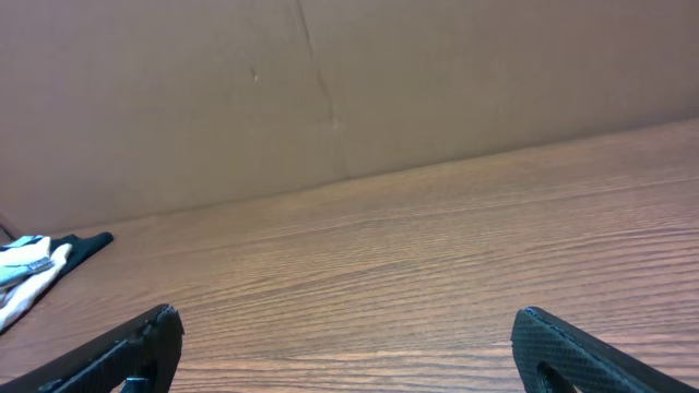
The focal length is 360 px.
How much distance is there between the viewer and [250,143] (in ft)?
2.07

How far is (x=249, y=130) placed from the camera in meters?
0.61

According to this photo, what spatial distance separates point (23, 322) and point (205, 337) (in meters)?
0.33

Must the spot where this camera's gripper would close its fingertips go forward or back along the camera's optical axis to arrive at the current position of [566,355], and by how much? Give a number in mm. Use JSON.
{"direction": "back", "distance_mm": 23}

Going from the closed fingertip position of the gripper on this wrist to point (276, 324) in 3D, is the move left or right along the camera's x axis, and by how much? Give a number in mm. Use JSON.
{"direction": "left", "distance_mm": 72}

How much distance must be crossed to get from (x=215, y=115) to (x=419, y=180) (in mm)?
363

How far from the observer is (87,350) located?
0.07m

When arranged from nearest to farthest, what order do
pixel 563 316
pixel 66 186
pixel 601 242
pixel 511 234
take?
pixel 563 316 → pixel 601 242 → pixel 511 234 → pixel 66 186

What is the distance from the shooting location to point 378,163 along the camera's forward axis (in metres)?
0.63

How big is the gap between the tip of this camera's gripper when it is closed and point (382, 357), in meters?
0.23

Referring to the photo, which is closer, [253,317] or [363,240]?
[253,317]

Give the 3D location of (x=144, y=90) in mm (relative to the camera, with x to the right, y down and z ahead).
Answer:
(-339, -177, 592)

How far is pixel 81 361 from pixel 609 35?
0.66 m

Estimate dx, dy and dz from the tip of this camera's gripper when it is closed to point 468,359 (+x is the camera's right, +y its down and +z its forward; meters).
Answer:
(0.097, 0.096, 0.184)

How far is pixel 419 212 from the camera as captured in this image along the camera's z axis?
494 millimetres

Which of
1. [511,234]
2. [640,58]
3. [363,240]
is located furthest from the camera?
[640,58]

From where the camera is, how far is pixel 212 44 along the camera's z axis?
54.0cm

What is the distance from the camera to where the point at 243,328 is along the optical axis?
0.38 metres

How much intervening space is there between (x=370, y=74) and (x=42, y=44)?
0.53m

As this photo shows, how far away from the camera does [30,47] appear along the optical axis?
0.57m

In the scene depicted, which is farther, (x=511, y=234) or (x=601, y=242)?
(x=511, y=234)

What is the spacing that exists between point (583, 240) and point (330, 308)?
27.1cm

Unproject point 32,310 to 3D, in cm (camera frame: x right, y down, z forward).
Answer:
(-46.6, 17.2, 52.1)

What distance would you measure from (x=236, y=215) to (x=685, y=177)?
642 mm

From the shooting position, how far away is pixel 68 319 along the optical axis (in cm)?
47.5

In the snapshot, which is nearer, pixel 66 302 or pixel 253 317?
pixel 253 317

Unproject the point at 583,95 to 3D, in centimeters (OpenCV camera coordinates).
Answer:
(36.9, -15.5, 54.6)
